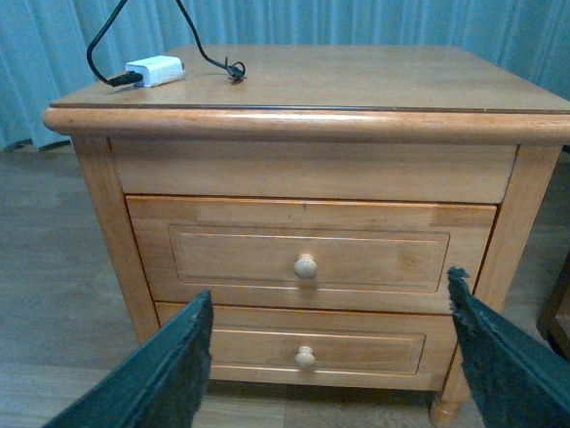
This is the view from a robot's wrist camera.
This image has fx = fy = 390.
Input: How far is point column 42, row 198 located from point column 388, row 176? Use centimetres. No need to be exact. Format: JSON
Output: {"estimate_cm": 132}
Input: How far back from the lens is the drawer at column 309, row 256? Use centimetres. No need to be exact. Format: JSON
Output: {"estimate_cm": 42}
